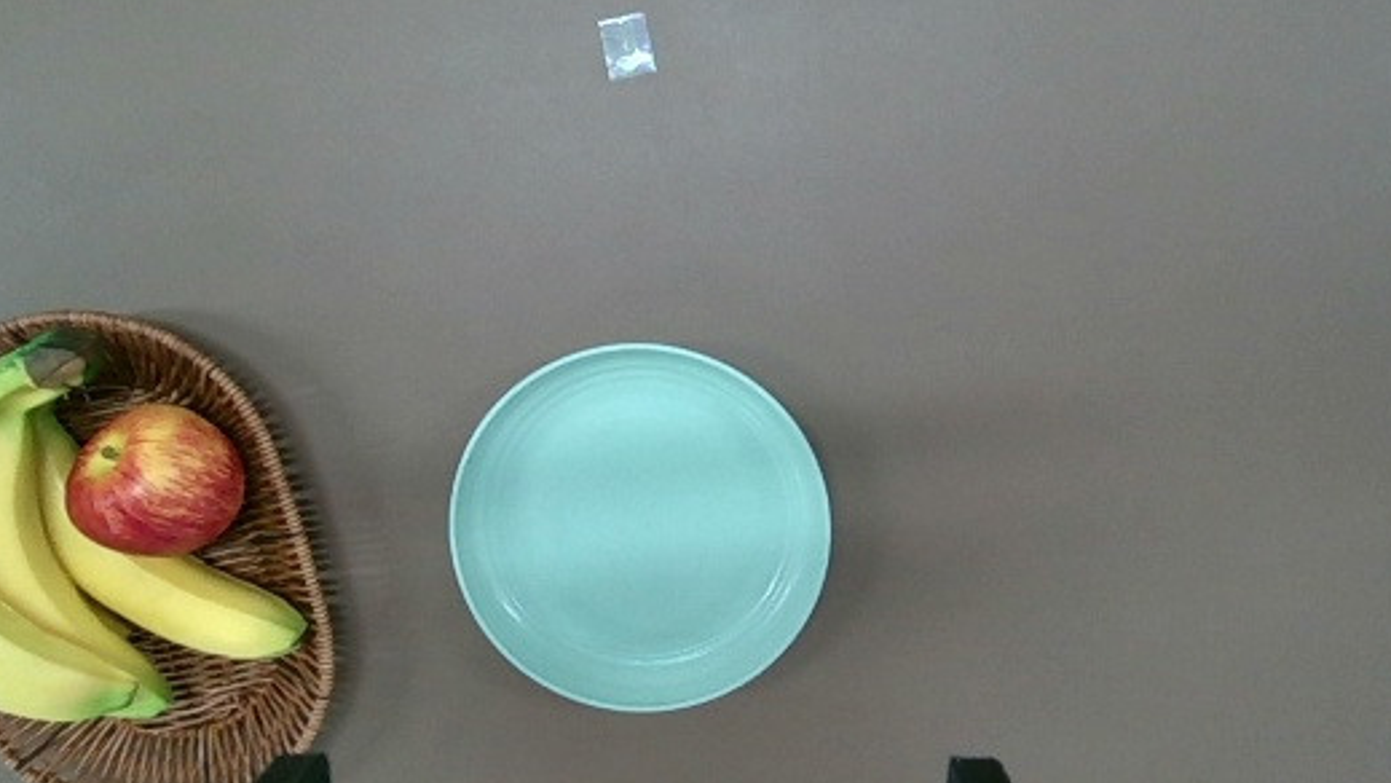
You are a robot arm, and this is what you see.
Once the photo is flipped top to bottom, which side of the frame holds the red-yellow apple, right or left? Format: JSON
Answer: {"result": "left"}
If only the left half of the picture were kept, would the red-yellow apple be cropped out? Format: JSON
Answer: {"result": "no"}
